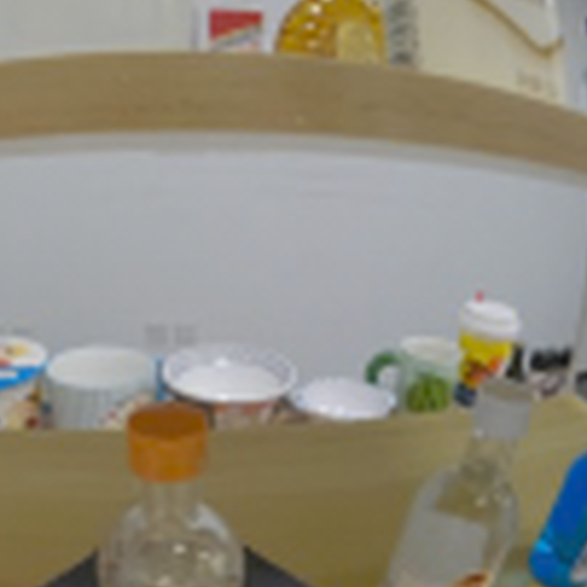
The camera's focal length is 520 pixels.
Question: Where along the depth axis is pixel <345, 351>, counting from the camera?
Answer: 2.20 meters

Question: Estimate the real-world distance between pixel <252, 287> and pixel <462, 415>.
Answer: 1.71 meters

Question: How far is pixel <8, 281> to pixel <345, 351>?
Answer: 1.43 meters

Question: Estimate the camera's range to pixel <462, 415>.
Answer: 0.33 meters

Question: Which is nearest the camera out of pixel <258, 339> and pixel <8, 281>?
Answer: Pixel <8, 281>

